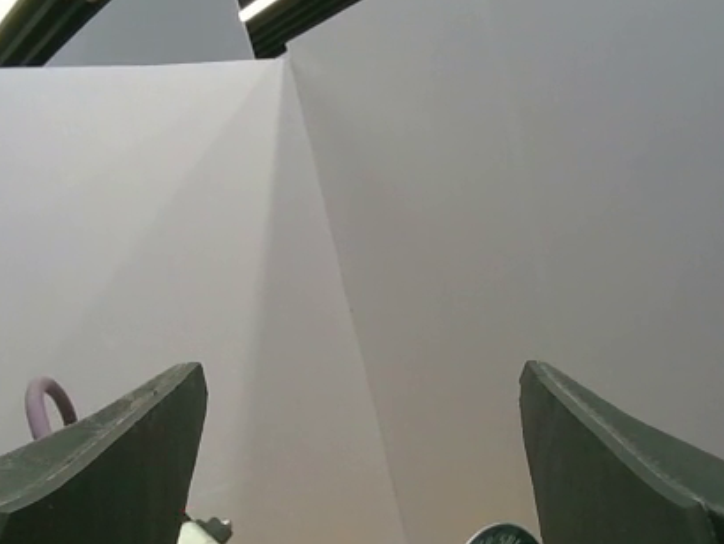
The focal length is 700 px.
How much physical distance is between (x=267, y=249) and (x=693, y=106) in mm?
637

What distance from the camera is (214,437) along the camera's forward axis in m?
1.009

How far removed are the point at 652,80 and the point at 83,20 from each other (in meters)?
3.838

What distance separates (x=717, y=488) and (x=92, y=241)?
94.9 centimetres

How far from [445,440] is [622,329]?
0.376m

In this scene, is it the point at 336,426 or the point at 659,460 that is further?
the point at 336,426

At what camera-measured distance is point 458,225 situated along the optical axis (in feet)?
3.277

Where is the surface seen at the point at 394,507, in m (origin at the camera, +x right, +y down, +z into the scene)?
(0.058, 0.418, 1.218)

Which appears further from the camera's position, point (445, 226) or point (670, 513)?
point (445, 226)

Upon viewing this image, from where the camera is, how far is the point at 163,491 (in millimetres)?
120

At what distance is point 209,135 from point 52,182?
249 mm

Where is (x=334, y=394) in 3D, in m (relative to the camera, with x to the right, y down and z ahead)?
(-0.046, 0.205, 1.156)

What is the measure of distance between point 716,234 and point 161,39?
1.083 m

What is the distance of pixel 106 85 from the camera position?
0.981 meters

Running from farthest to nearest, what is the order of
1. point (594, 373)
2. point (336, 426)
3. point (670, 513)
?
point (336, 426)
point (594, 373)
point (670, 513)

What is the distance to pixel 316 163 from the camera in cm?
118.4

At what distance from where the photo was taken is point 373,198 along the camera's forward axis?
3.631ft

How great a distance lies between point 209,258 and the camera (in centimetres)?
103.8

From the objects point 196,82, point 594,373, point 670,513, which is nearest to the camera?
point 670,513

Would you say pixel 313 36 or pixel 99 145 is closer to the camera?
pixel 99 145

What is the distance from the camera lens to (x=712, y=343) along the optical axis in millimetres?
773

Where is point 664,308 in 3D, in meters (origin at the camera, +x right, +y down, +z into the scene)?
(0.354, 0.042, 0.805)

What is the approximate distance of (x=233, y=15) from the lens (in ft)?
3.976
